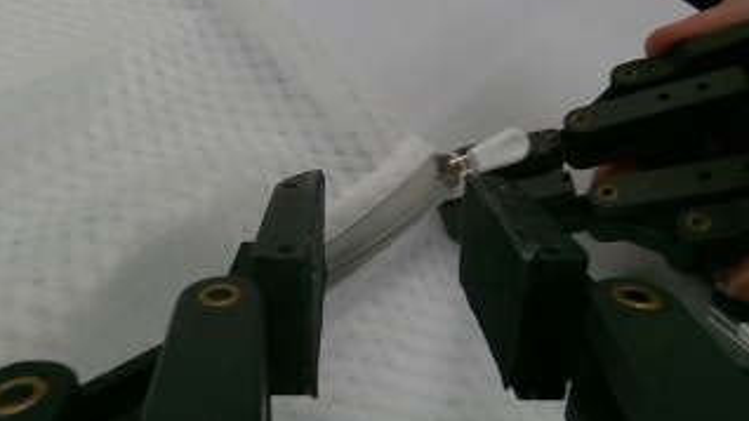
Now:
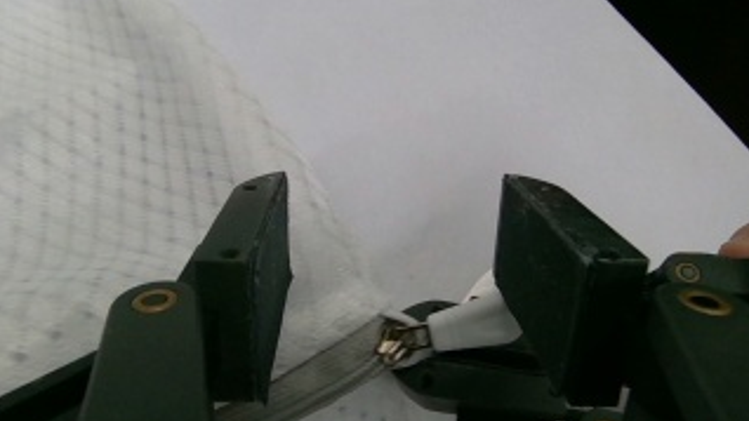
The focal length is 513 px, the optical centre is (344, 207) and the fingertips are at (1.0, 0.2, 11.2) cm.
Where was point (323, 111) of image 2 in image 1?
[357, 30]
